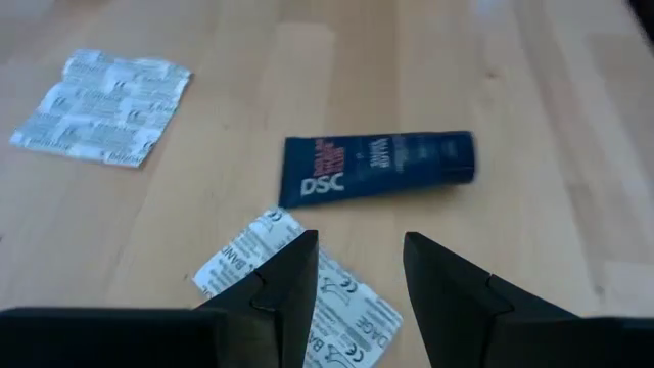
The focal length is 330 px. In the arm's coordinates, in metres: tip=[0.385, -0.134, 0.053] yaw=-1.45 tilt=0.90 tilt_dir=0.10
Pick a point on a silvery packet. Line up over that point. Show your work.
Silvery packet: pixel (348, 314)
Where the gripper would land: (348, 289)
Gap right in the picture: about 0.001 m
Gap up in the picture: about -0.011 m
Picture right, in the arm's axes = (cos(yaw), sin(yaw)) = (cos(-1.45), sin(-1.45)) = (0.121, -0.993)
Picture up, in the arm's axes = (-sin(yaw), cos(yaw)) = (0.993, 0.121)
Move = gap right * picture right + gap up * picture up = 0.001 * (0.121, -0.993) + (-0.011) * (0.993, 0.121) = (-0.011, -0.002) m
Goal = tip + move = (0.385, -0.134) + (-0.011, -0.002) = (0.374, -0.136) m
Distance to move = sqrt((-0.011)^2 + (-0.002)^2) = 0.011 m
Already lined up (within 0.02 m)? 0.011 < 0.02, so yes
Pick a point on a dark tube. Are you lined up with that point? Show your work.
Dark tube: pixel (378, 169)
Where the gripper would land: (348, 289)
Gap right in the picture: about 0.016 m
Gap up in the picture: about 0.056 m
Picture right, in the arm's axes = (cos(yaw), sin(yaw)) = (cos(-1.45), sin(-1.45)) = (0.121, -0.993)
Picture up, in the arm's axes = (-sin(yaw), cos(yaw)) = (0.993, 0.121)
Move = gap right * picture right + gap up * picture up = 0.016 * (0.121, -0.993) + 0.056 * (0.993, 0.121) = (0.058, -0.009) m
Goal = tip + move = (0.385, -0.134) + (0.058, -0.009) = (0.443, -0.143) m
Distance to move = sqrt(0.058^2 + (-0.009)^2) = 0.059 m
Lined up (within 0.02 m)? 0.059 >= 0.02, so no
